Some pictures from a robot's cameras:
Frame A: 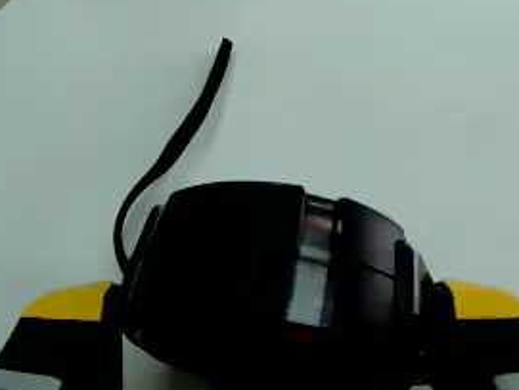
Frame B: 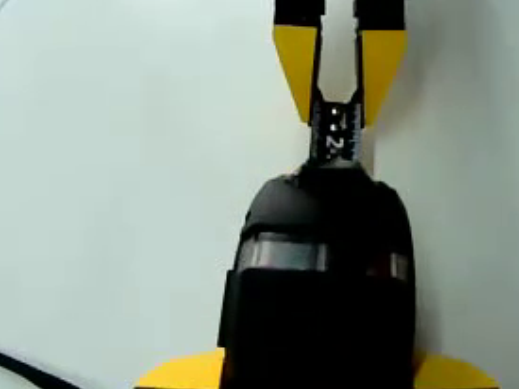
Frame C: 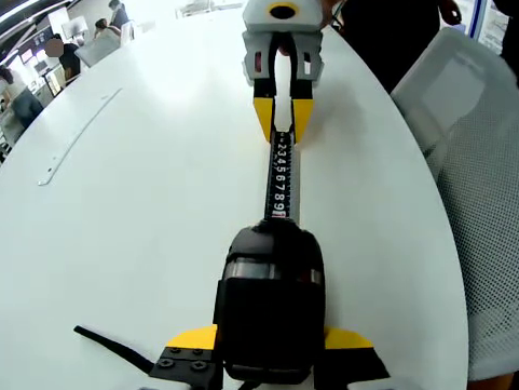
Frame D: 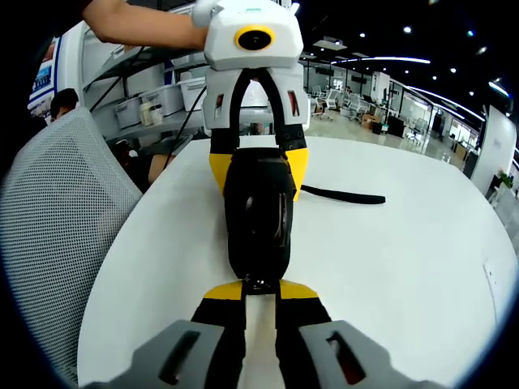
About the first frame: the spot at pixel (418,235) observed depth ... 17.4 centimetres
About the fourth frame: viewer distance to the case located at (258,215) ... 10.1 centimetres
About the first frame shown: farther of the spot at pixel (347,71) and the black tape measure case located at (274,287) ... the spot at pixel (347,71)
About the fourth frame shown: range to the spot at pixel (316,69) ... 418.1 centimetres
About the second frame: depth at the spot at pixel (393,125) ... 20.2 centimetres
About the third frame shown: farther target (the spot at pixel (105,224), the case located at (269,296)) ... the spot at pixel (105,224)
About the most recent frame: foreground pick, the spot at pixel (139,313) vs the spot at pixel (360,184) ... the spot at pixel (139,313)
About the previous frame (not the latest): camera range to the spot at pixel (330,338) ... 8.0 centimetres
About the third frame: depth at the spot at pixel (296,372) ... 7.0 centimetres
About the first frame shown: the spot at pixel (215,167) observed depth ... 20.4 centimetres
